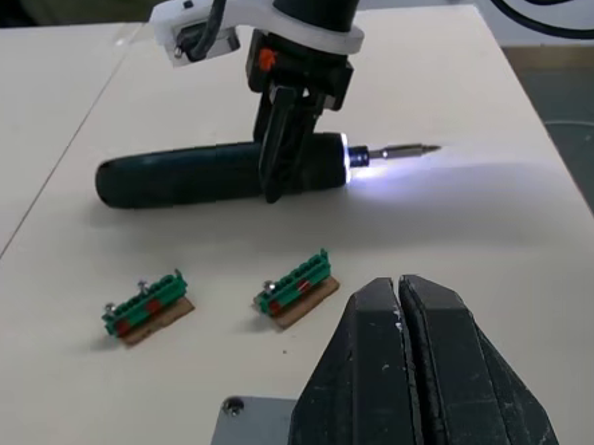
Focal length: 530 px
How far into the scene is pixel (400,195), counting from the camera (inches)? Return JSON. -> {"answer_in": 14.9}
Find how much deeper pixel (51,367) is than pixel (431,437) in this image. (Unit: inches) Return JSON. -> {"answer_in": 9.3}
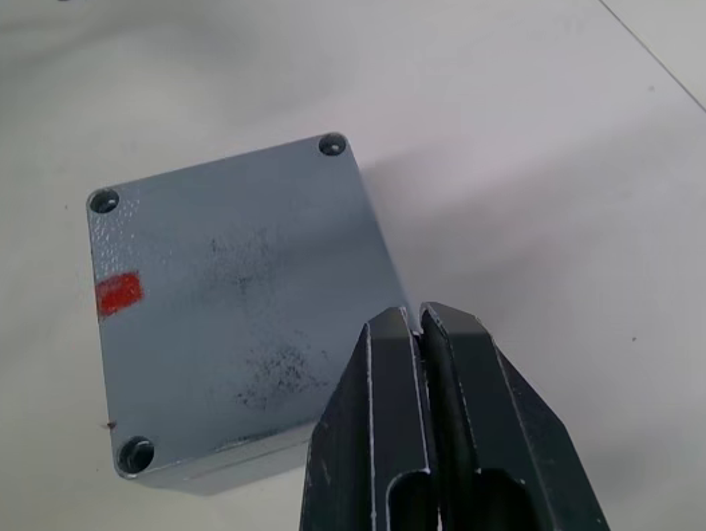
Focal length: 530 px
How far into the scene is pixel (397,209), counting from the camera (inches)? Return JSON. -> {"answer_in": 7.5}
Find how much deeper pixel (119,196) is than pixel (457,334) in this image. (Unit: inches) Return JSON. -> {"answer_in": 2.4}
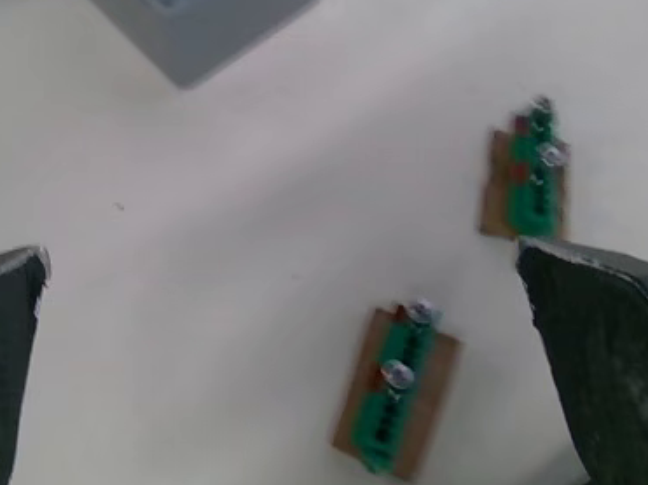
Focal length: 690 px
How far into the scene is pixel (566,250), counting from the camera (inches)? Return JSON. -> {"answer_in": 3.8}
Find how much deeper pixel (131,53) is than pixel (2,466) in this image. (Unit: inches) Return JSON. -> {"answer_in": 6.8}
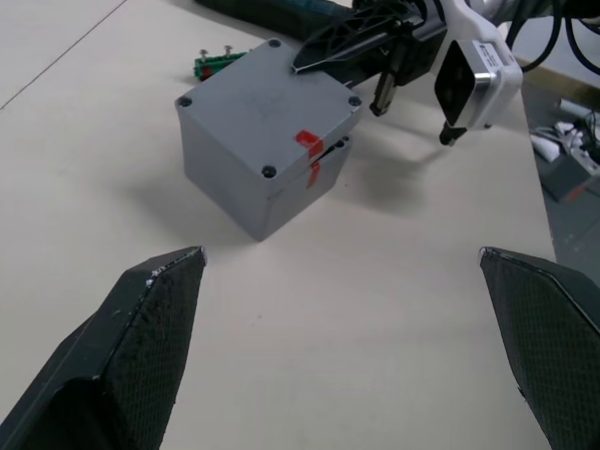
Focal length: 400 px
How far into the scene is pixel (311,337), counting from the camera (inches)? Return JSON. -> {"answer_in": 8.3}
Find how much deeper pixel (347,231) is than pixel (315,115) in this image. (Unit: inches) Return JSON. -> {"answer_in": 1.8}
